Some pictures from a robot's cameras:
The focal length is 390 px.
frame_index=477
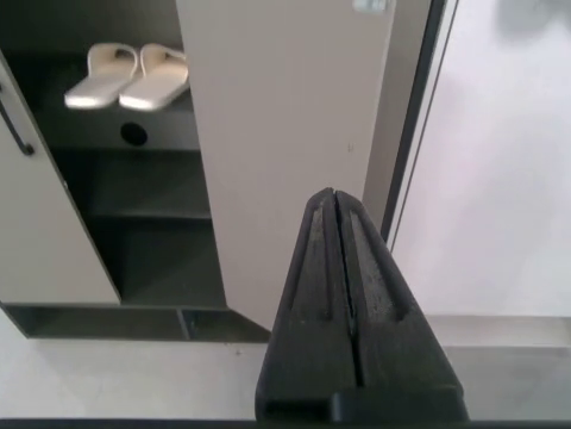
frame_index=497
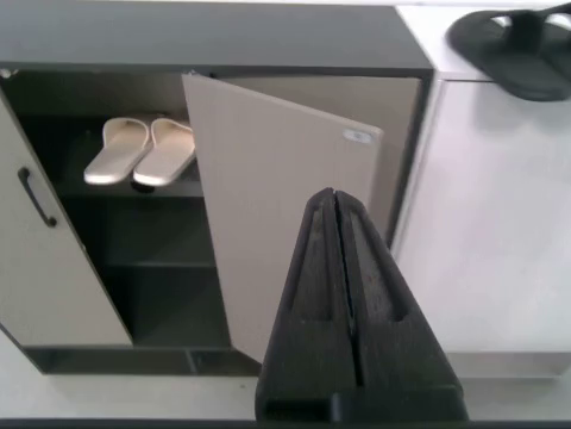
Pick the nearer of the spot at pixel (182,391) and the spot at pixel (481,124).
spot at pixel (481,124)
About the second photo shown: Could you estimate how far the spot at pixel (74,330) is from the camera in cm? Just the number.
62.4
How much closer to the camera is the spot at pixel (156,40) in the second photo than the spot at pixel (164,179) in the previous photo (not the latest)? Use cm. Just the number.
23.9
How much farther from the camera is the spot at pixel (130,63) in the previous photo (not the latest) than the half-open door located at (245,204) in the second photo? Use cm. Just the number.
7.4
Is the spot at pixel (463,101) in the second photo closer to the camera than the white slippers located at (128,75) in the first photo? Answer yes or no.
yes
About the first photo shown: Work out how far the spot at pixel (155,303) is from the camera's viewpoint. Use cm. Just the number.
61.1
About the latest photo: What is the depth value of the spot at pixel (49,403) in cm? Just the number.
69.8
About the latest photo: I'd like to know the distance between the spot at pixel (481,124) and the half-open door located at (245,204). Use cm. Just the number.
24.1
